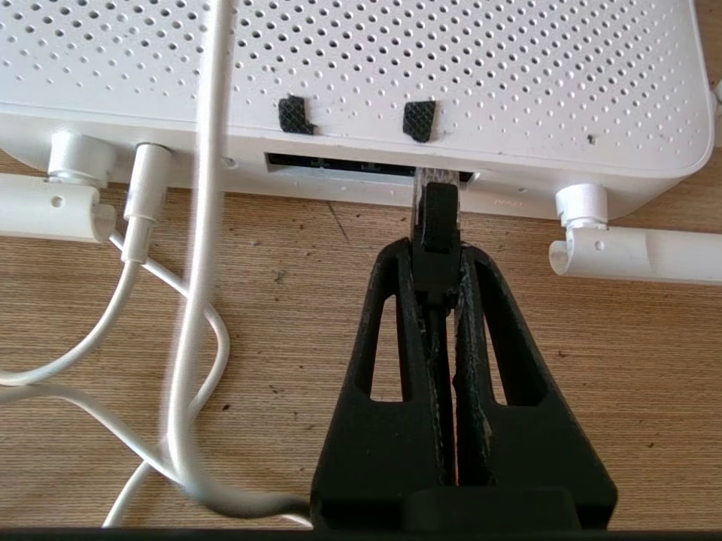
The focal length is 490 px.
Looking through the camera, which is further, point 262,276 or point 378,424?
point 262,276

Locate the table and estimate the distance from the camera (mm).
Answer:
(10, 306), 144 mm

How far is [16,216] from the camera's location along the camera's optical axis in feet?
0.42

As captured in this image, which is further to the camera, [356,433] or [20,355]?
[20,355]

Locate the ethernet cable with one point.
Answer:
(438, 221)

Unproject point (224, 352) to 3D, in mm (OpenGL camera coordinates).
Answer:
(-39, -24, -143)

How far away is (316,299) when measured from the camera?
0.15 metres

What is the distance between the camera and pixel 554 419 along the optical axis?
0.08 m

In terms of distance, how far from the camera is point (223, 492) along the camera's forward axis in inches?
5.16

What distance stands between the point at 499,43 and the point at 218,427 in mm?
135

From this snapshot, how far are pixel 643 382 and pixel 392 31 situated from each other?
133mm

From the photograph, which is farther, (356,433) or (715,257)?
(715,257)

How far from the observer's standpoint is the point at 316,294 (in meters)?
0.15

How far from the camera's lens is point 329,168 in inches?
5.71

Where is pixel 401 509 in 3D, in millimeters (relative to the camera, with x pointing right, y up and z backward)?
(6, -33, -65)

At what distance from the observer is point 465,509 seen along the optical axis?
0.06 meters

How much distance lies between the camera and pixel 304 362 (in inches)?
5.65

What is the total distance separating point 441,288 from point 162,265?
0.09 meters

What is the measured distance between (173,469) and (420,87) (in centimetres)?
12.3
